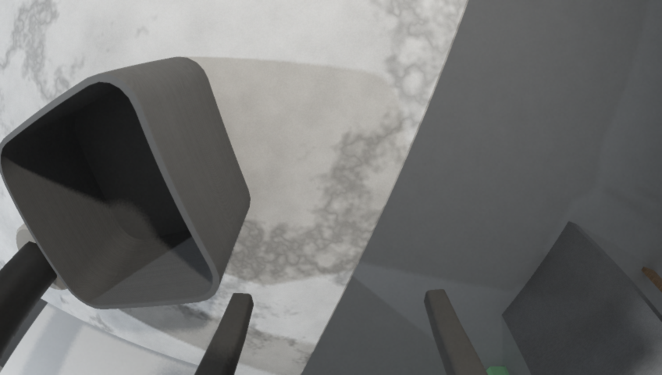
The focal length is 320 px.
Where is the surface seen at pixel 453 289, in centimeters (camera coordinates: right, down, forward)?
(54.4, 45.0, 128.5)

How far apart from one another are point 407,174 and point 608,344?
3.338 ft

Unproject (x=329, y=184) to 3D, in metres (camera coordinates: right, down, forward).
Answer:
(-0.001, -0.002, 0.229)

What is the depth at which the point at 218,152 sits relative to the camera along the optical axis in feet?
0.62

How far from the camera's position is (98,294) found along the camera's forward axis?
0.594ft

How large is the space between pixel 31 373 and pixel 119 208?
532 millimetres

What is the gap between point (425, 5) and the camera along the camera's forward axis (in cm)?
17.4

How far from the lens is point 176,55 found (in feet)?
0.60

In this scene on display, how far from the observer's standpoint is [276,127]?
0.21 meters

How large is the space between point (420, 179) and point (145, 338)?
925 mm

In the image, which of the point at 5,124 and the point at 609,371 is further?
the point at 609,371

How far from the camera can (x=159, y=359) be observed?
1.702 ft

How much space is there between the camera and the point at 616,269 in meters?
0.83

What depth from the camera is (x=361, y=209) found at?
0.24m

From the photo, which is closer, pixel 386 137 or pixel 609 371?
pixel 386 137

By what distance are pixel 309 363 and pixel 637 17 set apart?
227.7 centimetres

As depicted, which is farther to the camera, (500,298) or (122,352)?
(500,298)
